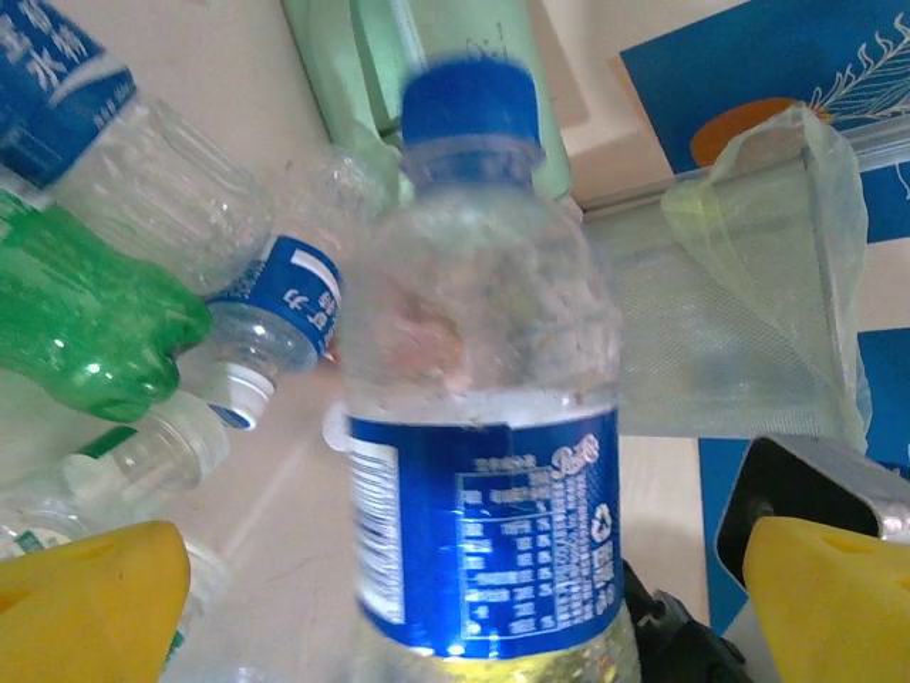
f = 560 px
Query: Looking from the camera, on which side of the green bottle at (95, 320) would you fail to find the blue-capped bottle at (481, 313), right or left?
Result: Left.
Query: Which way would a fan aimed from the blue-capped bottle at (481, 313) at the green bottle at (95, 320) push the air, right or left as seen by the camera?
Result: Left.
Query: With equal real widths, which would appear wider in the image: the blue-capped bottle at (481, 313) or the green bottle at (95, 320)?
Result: The blue-capped bottle.
